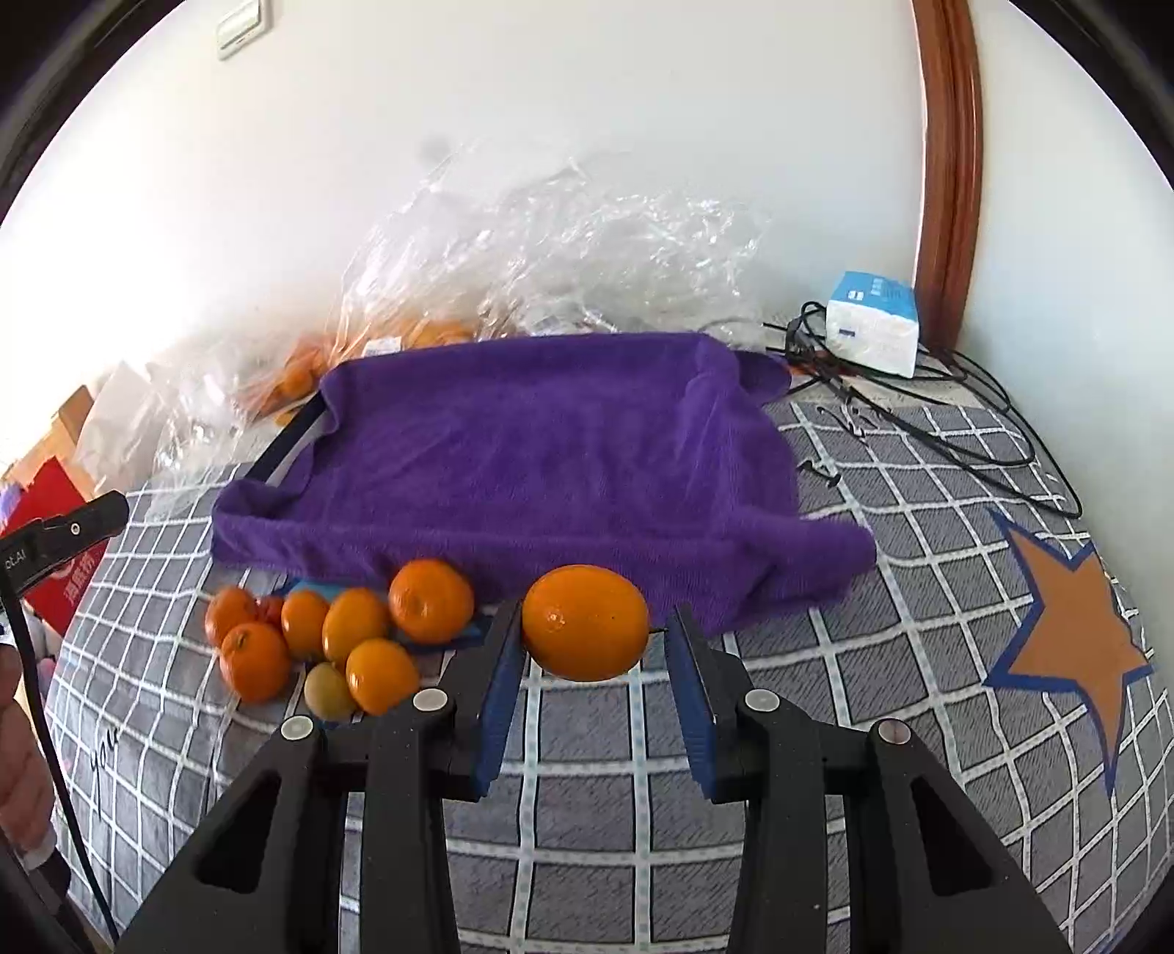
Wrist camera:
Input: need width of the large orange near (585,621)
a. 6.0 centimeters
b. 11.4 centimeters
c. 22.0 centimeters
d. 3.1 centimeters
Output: d
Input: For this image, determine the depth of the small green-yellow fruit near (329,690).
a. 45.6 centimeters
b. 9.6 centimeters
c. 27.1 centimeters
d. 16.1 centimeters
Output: d
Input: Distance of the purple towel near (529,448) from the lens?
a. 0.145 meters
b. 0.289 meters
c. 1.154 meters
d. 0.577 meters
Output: b
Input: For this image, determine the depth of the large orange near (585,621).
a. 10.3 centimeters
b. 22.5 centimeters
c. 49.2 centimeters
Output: a
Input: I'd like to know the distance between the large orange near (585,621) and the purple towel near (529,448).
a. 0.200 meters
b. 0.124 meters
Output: a
